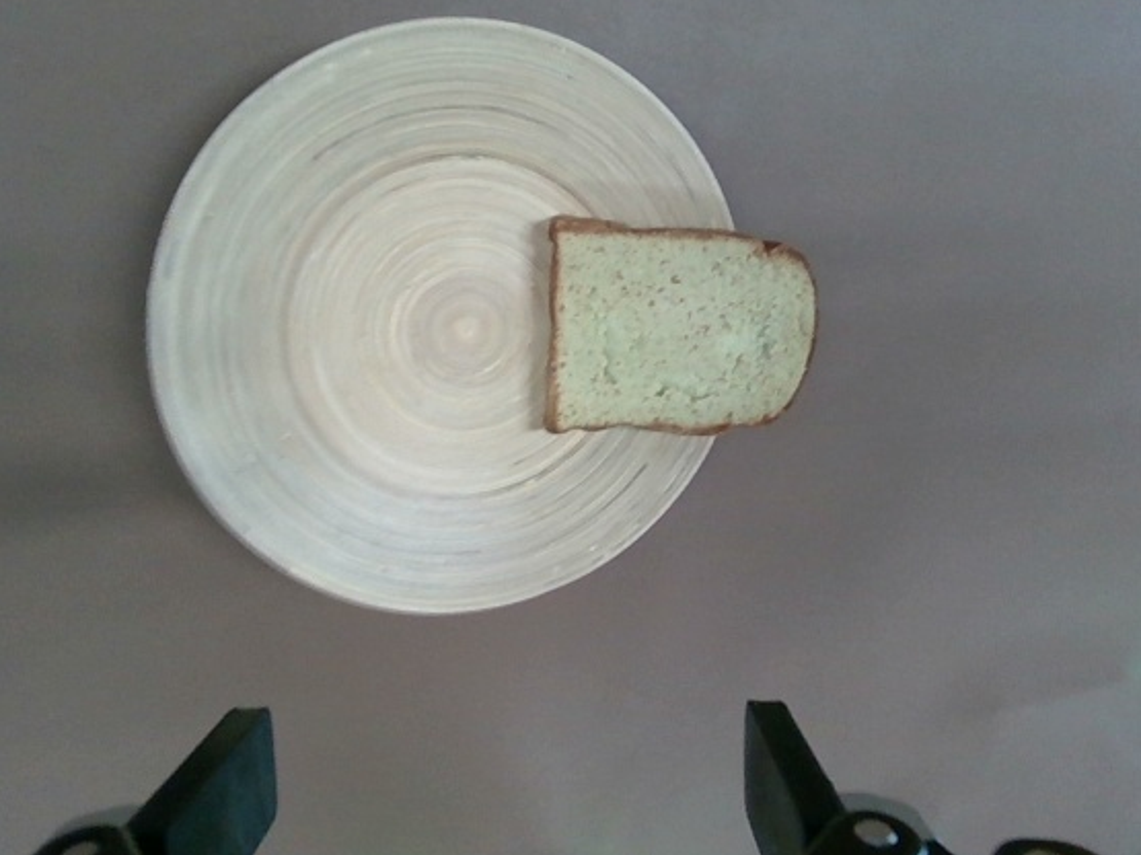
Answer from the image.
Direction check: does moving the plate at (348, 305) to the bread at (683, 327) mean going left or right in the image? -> right
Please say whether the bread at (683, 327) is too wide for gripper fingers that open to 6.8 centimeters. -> yes
